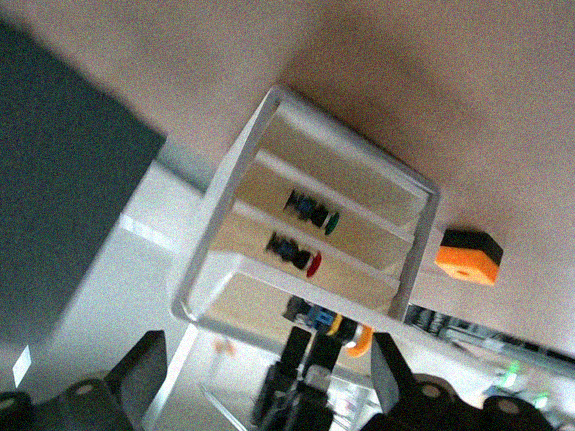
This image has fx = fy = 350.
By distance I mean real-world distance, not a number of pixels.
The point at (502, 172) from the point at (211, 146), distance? about 54 cm
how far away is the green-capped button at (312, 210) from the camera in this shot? about 49 cm
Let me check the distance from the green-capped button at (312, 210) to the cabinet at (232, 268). about 23 cm
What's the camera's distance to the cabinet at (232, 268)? about 28 cm
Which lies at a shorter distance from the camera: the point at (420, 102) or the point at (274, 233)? the point at (420, 102)
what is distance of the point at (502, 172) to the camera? about 40 cm
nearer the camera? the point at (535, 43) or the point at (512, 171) the point at (535, 43)
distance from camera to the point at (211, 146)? about 74 cm
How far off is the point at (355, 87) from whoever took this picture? about 38 cm
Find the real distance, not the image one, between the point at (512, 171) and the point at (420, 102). about 14 cm
